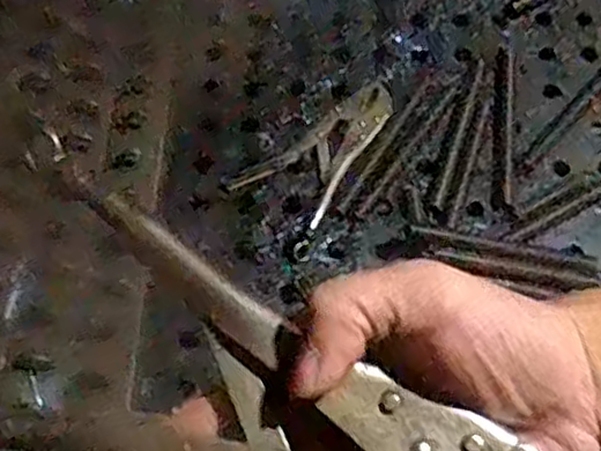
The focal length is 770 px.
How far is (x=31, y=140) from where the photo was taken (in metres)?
0.764

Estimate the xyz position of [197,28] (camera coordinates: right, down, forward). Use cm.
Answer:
(-12.3, -23.4, 91.1)

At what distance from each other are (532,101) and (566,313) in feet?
2.224

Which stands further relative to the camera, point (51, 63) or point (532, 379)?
point (51, 63)

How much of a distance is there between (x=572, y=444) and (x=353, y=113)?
0.651 metres

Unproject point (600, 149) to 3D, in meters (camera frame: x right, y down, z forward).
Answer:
(0.344, -0.087, 0.872)

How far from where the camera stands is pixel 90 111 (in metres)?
0.796

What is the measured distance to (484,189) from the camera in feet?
2.790

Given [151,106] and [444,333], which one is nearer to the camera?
[444,333]

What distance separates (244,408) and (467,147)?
2.153 ft

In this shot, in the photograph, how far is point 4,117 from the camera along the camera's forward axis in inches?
29.95

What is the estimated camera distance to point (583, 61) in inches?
36.16

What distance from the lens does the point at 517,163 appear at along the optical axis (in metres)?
0.868

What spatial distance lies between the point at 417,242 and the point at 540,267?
13.0 cm

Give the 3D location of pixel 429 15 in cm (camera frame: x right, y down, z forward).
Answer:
(15.9, -25.8, 94.0)

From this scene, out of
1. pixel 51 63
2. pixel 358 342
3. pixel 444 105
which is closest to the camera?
pixel 358 342

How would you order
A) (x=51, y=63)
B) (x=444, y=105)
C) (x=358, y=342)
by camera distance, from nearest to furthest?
(x=358, y=342) < (x=51, y=63) < (x=444, y=105)

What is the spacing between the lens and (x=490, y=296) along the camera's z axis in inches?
9.99

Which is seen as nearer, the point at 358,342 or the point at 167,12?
the point at 358,342

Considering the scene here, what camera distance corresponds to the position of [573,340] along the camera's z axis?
266 mm

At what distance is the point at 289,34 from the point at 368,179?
22.1 centimetres

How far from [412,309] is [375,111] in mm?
660

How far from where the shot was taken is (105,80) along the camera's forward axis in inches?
32.15
